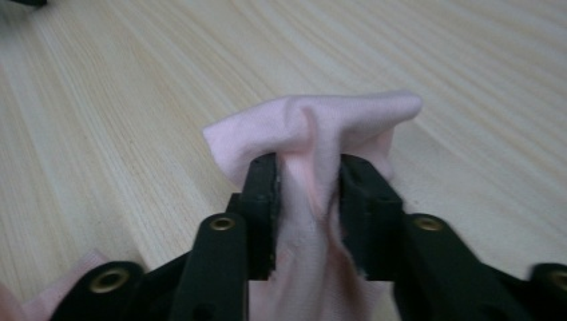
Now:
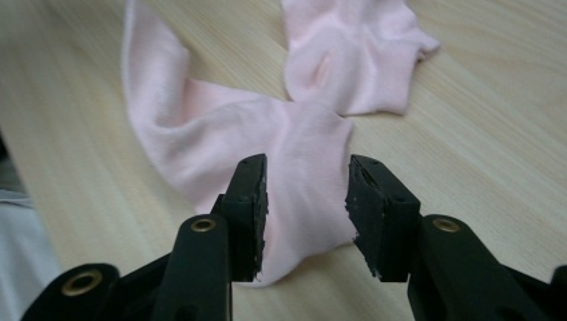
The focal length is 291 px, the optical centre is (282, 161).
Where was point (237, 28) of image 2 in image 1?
[167, 159]
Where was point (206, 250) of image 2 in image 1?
on the gripper
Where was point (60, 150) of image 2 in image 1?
out of view
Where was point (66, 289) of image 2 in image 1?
on the gripper
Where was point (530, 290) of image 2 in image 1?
on the gripper
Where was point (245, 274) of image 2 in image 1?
on the gripper
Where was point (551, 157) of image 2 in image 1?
out of view
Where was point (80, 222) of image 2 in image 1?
out of view
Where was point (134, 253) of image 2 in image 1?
out of view
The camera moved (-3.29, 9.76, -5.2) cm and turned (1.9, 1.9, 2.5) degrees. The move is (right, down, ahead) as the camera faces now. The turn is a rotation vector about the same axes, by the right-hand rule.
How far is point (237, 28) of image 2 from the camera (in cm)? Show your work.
Same point in image 1: (167, 159)
Lens distortion: small
With the camera's turn undone = (167, 159) rotated by (-1.9, -1.9, -2.5) degrees = (156, 174)
Disparity in y = 174 − 28 = 146 px
Pixels from centre = 174 − 161 = 13 px
Depth = (focal length × move down − pixels from centre × move ahead) ÷ disparity = (291 × 9.76 − 13 × (-5.2)) ÷ 146 = (2840.16 − (-67.6)) ÷ 146 = 2907.76 ÷ 146 = 19.9 cm
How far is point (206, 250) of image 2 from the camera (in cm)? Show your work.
Same point in image 1: it moves with the camera, so can't triangulate
Depth ≈ 5.9 cm
